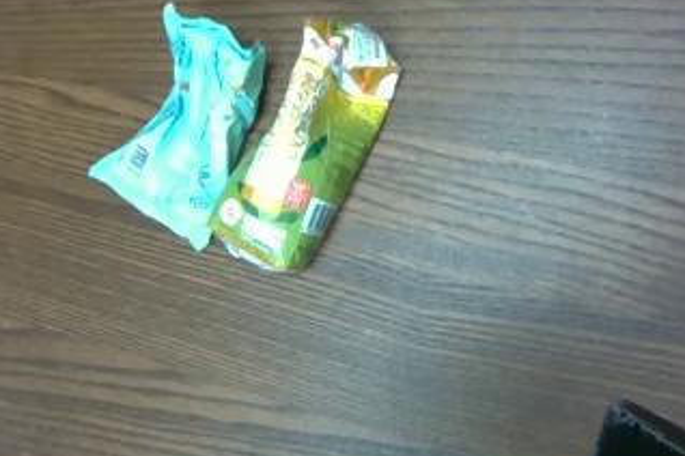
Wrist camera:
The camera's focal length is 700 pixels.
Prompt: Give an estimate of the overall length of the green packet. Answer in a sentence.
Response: Along its longest axis, the green packet measures 139 mm.

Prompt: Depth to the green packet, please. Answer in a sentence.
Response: By my estimate, the green packet is 367 mm from the camera.

